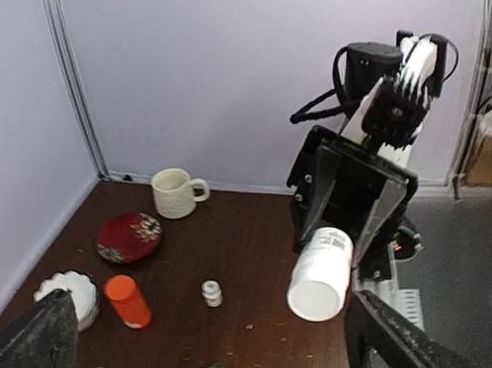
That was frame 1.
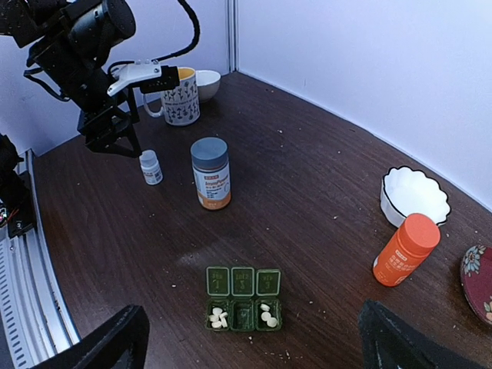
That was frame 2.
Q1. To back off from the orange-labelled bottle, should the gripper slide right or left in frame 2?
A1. left

